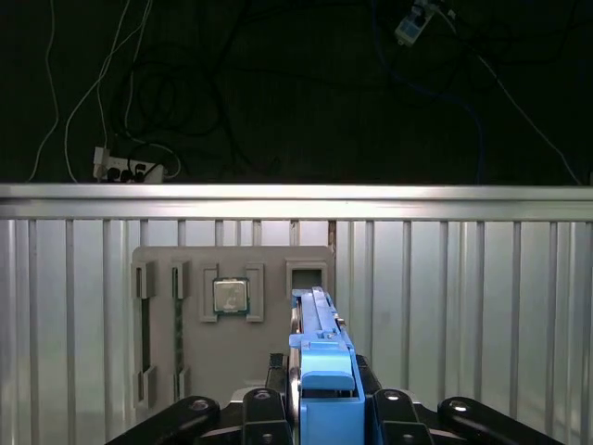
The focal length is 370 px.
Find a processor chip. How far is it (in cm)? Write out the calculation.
Location: (231, 298)
Opposite edges: (213, 295), (246, 295)
Size in pixels = 246 - 213 = 33 px
Physical size ≈ 3.4 cm
Depth = focal length × physical size / size in pixels = 370 × 3.4 / 33 = 38.1 cm
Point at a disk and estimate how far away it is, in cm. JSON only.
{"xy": [321, 365], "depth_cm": 12.3}
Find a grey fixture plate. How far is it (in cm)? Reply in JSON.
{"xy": [231, 324], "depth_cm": 38.0}
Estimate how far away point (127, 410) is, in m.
0.390
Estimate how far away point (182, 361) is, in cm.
37.8
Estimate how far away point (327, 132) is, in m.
1.217
